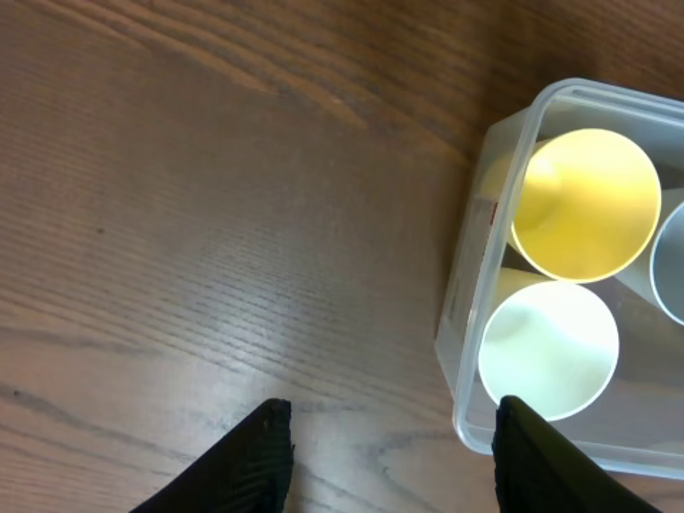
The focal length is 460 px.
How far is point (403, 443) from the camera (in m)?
0.337
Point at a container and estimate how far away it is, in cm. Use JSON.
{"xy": [674, 425], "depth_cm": 36.1}
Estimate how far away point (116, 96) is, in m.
0.271
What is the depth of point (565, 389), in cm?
25.2
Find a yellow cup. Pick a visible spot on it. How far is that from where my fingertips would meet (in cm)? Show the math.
Where the fingertips would meet: pixel (378, 421), depth ≈ 9.5 cm
Yellow cup: pixel (589, 204), depth ≈ 27.3 cm
Ahead = object depth − fingertip depth = 27.3 − 9.5 = 17.8 cm
Right of the fingertips ≈ 12.3 cm
Down from the fingertips ≈ -6.5 cm
Distance = √(ahead² + right² + down²) = √(17.8² + 12.3² + (-6.5)²) = 22.6 cm
